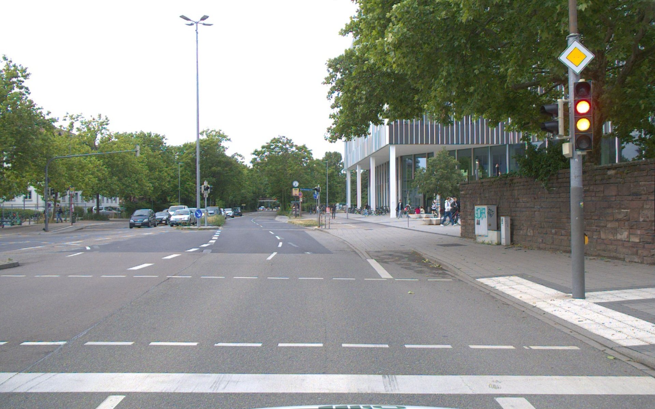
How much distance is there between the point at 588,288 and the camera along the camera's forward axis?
9.77m

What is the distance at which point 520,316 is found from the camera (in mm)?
7809

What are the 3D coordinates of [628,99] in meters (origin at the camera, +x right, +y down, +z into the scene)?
(8.11, -2.68, 15.13)

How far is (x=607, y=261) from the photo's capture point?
523 inches

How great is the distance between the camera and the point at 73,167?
183ft

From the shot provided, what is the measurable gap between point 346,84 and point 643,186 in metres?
9.28

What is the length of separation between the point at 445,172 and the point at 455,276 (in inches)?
1390

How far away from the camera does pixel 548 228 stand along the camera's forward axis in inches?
672

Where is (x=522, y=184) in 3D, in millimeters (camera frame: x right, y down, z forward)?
(6384, -545, 18559)

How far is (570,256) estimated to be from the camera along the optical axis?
14635mm

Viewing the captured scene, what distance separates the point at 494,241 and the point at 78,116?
50176 mm

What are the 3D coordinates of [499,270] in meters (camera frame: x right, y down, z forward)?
(3.90, 1.55, 12.88)

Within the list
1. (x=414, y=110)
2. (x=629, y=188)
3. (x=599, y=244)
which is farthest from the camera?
(x=414, y=110)

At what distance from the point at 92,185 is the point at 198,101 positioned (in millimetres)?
22809

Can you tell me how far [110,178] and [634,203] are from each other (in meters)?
65.1

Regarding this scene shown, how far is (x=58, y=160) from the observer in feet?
155

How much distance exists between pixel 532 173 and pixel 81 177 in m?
49.9

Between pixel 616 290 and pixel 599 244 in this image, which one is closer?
pixel 616 290

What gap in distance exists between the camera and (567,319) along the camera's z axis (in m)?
7.58

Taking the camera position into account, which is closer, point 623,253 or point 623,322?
point 623,322

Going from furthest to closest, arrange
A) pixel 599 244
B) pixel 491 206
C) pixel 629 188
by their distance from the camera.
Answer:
pixel 491 206 → pixel 599 244 → pixel 629 188

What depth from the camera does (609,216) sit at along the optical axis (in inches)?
552

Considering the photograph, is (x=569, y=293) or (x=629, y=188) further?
(x=629, y=188)
